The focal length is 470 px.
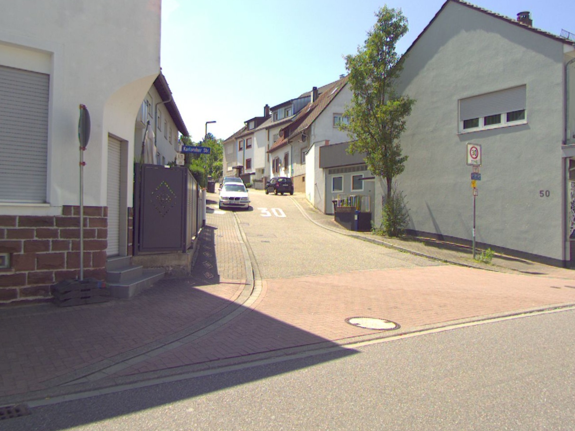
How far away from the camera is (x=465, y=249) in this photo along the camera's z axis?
16.4 m

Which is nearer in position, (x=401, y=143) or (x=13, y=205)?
(x=13, y=205)

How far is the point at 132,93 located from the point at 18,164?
98.7 inches

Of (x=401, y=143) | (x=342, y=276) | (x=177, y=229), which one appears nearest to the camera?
(x=177, y=229)

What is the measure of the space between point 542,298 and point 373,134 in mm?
11138

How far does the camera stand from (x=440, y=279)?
10.9 m

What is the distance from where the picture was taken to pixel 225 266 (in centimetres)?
1054

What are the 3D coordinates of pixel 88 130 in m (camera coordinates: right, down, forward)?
(-3.30, -1.36, 7.39)

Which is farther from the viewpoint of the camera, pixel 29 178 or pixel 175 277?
pixel 175 277

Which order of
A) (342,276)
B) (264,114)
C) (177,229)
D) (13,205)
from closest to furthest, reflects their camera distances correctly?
(13,205)
(177,229)
(342,276)
(264,114)

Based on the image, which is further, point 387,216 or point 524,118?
point 387,216

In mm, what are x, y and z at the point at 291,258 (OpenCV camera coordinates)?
(74, 1081, 12392)

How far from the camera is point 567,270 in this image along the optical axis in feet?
46.1

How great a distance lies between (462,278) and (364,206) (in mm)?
13858

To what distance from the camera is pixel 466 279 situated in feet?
36.2

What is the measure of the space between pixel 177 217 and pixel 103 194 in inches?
80.2

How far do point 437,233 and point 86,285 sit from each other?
15.2 meters

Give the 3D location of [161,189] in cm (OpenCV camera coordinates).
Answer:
(-277, -55, 997)

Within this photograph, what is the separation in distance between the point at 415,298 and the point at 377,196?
1317 centimetres

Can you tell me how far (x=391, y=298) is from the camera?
28.1 ft

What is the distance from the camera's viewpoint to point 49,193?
22.8ft

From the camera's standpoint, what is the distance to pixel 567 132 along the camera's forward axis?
1637cm

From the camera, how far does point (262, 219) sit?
20.5 m
